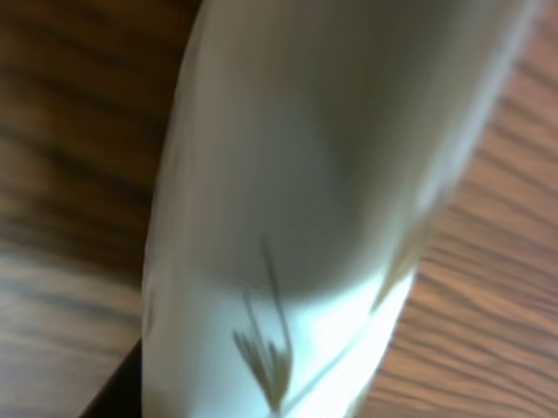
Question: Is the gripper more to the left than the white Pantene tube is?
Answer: Yes

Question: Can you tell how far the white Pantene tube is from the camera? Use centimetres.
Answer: Around 7.9 cm

